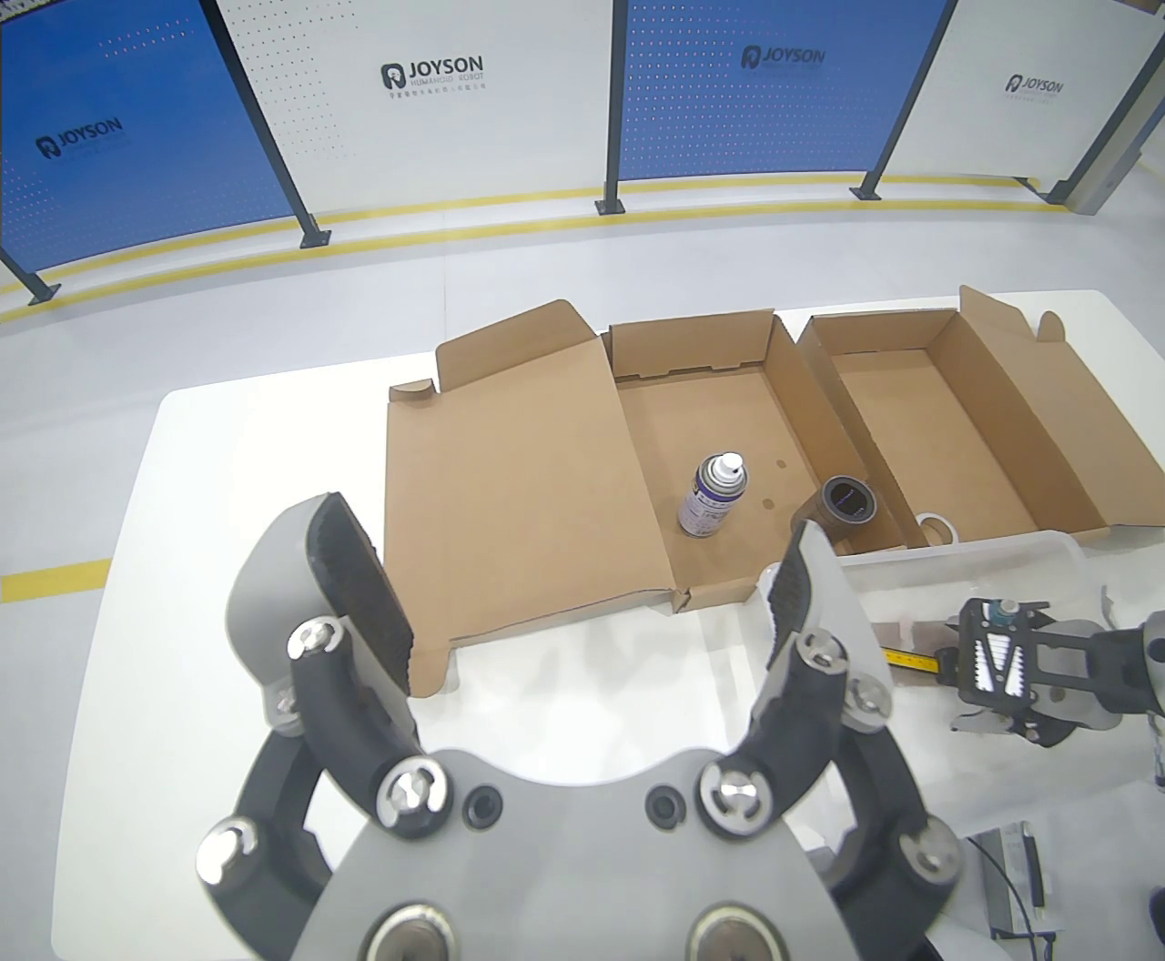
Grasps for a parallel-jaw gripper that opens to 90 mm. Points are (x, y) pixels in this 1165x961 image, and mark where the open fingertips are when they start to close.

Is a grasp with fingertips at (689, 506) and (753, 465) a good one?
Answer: Yes

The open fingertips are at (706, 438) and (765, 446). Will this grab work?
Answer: No

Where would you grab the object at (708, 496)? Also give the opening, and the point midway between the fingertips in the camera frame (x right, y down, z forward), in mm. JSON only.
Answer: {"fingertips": [[704, 449], [734, 521]], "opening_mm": 75, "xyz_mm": [131, -12, 387]}

